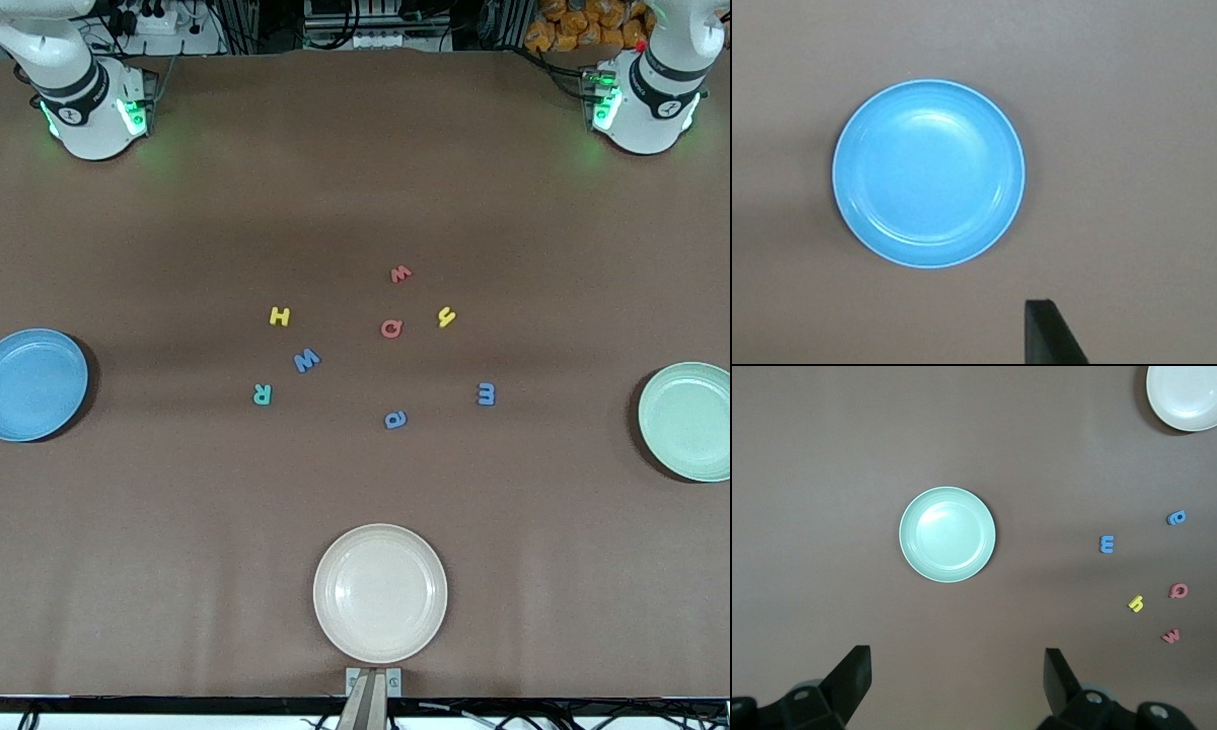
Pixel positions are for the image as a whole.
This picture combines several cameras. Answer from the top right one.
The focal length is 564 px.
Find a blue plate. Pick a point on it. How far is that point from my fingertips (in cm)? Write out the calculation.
Where the fingertips would meet: at (861, 309), depth: about 16.4 cm
Blue plate: at (928, 172), depth: about 59.9 cm
Ahead = object depth - fingertip depth = 59.9 - 16.4 = 43.5 cm
Right of the fingertips: about 4.3 cm
Down from the fingertips: about 1.1 cm
Total distance = sqrt(ahead^2 + right^2 + down^2) = sqrt(43.5^2 + 4.3^2 + 1.1^2) = 43.7 cm
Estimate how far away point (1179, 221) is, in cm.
60.1
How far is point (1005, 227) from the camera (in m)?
0.58
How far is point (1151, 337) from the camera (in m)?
0.61
